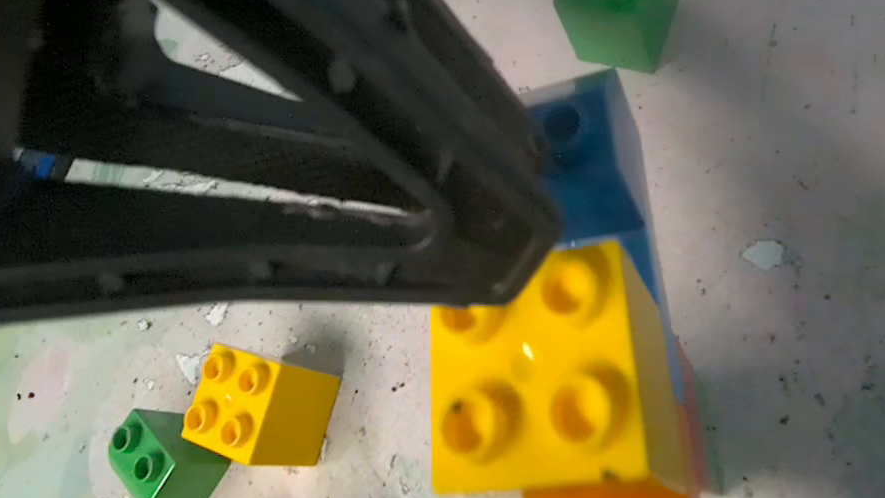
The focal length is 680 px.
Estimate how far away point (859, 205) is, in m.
0.220
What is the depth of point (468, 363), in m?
0.103
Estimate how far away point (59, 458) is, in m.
0.304
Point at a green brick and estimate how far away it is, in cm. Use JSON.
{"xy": [167, 472], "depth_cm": 24.6}
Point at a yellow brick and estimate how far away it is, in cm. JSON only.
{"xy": [261, 405], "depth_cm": 22.8}
